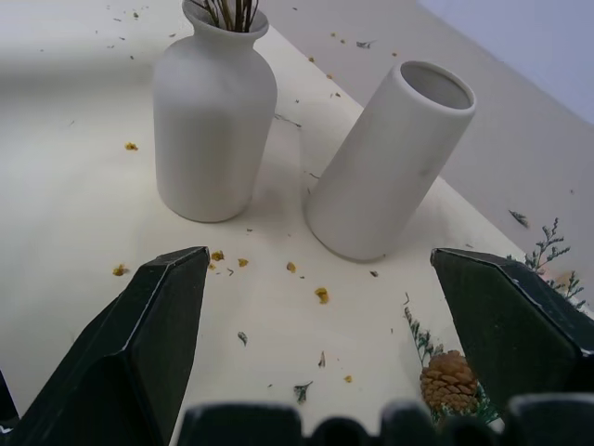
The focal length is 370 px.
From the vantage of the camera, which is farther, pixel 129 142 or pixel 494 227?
pixel 494 227

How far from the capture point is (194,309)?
9.1 cm

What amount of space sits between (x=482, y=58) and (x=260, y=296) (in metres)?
0.664

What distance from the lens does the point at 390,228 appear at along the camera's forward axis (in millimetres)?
267

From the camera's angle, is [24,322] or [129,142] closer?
[24,322]

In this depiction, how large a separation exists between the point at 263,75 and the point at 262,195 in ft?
0.391

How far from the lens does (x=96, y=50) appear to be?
0.365 meters

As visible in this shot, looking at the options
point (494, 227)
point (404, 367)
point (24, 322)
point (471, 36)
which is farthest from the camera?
point (471, 36)

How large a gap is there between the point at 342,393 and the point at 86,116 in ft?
0.966

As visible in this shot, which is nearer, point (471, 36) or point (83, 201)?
point (83, 201)

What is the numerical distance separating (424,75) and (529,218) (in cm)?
27.3

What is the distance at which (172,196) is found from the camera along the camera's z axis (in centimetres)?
26.5

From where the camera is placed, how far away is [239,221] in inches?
11.40

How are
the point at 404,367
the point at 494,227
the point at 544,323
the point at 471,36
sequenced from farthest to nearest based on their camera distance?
the point at 471,36, the point at 494,227, the point at 404,367, the point at 544,323

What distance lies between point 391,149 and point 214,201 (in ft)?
0.406

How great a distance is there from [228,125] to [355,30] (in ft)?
1.590

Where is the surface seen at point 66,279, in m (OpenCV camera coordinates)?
(-0.138, 0.035, 0.223)

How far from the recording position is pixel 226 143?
22.1 cm

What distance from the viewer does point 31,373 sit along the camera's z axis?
19.0 cm

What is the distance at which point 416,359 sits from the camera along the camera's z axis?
0.863 feet

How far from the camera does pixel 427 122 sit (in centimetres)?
20.5

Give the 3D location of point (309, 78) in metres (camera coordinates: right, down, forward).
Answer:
(0.020, -0.177, 0.454)

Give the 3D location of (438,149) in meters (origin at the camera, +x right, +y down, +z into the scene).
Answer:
(0.086, -0.043, 0.217)
